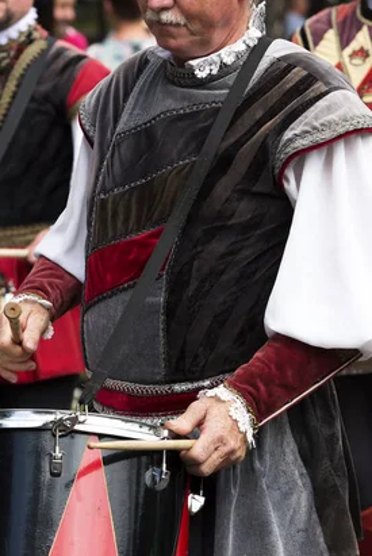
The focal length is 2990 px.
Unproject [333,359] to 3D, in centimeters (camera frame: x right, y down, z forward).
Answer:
(26, 14, 519)

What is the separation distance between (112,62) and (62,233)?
7339 mm

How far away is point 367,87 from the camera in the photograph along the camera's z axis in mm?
8183

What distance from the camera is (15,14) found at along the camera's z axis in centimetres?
917

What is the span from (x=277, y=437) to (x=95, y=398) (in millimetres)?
397

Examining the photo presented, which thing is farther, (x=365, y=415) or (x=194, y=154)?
(x=365, y=415)

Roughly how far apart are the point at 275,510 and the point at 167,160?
0.66 m

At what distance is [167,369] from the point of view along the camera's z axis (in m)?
5.33

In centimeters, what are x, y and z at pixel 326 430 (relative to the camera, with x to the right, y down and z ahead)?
(26, 28, 557)

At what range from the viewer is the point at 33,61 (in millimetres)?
9004

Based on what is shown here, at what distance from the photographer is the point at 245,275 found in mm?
5272

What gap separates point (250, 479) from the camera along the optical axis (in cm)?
535

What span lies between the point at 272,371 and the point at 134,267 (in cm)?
42

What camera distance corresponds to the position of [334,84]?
5.26 meters

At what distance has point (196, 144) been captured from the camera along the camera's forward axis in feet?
17.4

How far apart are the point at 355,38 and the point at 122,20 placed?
5.42 meters

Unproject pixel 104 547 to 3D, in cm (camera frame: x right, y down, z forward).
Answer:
(-13, 44, 484)

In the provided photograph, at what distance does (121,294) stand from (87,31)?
2556 cm

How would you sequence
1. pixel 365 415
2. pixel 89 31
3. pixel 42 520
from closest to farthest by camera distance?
pixel 42 520, pixel 365 415, pixel 89 31

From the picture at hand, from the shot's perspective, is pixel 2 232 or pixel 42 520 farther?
pixel 2 232

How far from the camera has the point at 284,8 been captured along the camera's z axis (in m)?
18.8

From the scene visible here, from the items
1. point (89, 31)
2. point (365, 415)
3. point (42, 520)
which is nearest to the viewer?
point (42, 520)

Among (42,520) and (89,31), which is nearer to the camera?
(42,520)
